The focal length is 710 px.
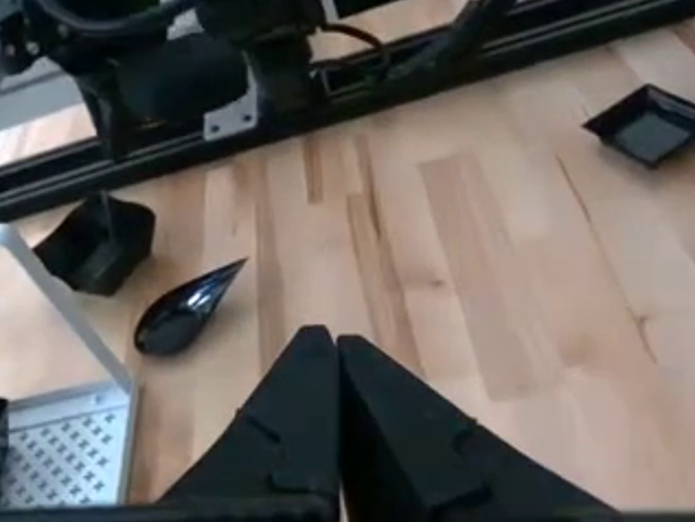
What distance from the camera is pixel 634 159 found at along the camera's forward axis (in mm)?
485

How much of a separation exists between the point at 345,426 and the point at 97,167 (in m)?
0.59

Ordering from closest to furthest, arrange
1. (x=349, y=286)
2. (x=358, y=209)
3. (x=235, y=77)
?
(x=235, y=77), (x=349, y=286), (x=358, y=209)

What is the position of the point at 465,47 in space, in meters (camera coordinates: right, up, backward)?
(0.094, 0.174, -0.582)

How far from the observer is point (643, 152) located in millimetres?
482

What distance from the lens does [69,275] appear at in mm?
535

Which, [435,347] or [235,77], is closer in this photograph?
[235,77]

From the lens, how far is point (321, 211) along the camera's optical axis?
0.54 metres

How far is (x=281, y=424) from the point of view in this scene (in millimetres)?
74

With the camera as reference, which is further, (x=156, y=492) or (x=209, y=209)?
(x=209, y=209)

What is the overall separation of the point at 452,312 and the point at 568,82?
236mm

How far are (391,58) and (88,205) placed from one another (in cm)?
29.2

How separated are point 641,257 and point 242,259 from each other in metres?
0.25

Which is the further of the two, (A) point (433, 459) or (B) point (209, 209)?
(B) point (209, 209)

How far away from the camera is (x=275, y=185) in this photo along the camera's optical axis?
57.1 centimetres

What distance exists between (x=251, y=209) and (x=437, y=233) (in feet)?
0.51

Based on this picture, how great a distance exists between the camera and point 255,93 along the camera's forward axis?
2.029 ft

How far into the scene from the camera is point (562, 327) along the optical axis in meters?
0.42

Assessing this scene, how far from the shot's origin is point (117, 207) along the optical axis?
1.802ft

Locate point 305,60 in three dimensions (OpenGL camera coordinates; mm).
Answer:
(-36, 169, -592)

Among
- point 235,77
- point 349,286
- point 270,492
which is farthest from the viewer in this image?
point 349,286

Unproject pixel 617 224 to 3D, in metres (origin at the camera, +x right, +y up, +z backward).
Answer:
(0.166, 0.023, -0.459)

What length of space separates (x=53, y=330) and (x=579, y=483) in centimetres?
37.6
